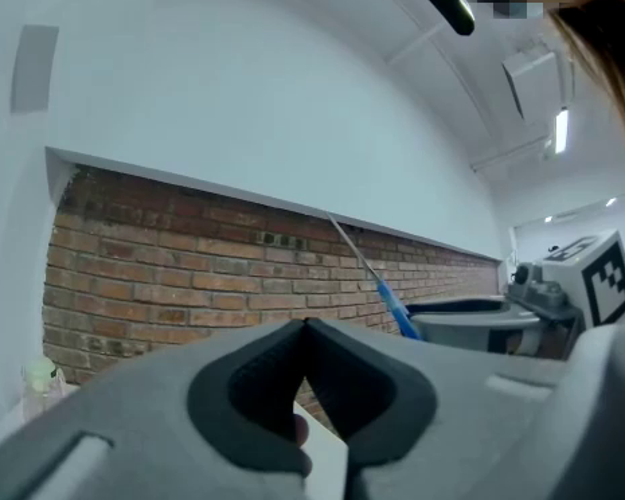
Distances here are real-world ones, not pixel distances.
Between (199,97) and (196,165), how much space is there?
255 mm

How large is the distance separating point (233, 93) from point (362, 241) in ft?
2.898

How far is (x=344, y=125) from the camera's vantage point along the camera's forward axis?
2.866 ft

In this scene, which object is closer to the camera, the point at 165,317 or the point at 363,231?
the point at 165,317

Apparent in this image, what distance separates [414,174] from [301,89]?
920 millimetres

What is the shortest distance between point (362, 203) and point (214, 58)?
85.0 centimetres

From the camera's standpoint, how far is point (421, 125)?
1.525 meters

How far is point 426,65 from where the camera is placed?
4.761 feet

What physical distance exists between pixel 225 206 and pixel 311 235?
0.374 meters

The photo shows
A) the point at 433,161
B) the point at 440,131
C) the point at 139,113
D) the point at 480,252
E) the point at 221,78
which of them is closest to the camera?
the point at 139,113

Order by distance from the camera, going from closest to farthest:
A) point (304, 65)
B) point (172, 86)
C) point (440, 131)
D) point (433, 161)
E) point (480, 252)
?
1. point (172, 86)
2. point (304, 65)
3. point (433, 161)
4. point (440, 131)
5. point (480, 252)

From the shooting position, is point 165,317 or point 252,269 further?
point 252,269

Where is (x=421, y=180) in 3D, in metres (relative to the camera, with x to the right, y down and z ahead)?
(0.774, -0.471, 1.286)

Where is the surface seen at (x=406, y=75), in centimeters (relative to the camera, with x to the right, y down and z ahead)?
(105.5, -185.0, 162.2)

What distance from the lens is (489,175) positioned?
3.243 meters

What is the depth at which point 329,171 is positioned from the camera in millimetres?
777

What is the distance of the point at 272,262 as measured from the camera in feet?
2.479

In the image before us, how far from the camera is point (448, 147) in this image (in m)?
1.942

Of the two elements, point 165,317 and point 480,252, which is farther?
point 480,252

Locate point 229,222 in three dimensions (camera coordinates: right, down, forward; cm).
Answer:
(-29.2, -9.3, 67.5)

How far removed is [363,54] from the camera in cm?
116.4

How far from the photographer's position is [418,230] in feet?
3.781

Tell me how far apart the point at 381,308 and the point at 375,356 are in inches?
43.86
